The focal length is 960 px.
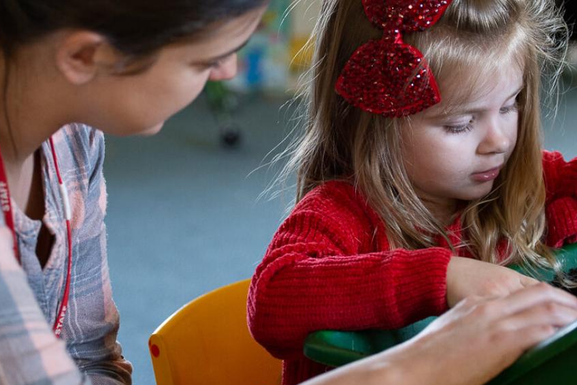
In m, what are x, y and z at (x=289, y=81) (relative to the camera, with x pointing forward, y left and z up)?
(3.61, 0.00, 0.42)

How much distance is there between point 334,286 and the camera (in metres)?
0.81

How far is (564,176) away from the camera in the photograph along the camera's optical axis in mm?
1111

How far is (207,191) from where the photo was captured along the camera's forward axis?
2762 millimetres

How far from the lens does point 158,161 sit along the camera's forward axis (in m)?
3.02

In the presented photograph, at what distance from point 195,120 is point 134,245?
106 centimetres

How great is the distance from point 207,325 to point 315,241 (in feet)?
0.76

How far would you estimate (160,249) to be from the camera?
2.41m

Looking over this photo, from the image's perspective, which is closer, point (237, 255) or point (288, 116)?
point (237, 255)

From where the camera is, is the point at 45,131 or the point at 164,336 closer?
the point at 45,131

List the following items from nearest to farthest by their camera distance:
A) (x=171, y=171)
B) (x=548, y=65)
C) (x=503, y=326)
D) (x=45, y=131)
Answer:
(x=503, y=326), (x=45, y=131), (x=548, y=65), (x=171, y=171)

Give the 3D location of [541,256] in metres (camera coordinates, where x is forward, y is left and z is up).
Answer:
(0.95, -0.25, -0.06)

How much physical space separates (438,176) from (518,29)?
0.58 feet

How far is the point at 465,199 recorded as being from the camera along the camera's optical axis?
108 cm

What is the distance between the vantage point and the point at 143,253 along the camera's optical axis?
2389 mm

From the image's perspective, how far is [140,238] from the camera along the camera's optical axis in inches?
97.6

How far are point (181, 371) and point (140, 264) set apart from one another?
4.27 feet

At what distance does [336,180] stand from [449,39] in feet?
0.61

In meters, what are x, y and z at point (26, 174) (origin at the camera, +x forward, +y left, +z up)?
(0.87, 0.24, 0.02)

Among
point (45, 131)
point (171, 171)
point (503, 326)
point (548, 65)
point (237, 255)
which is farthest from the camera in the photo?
point (171, 171)

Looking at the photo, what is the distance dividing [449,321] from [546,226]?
0.43m

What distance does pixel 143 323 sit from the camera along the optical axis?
204 cm
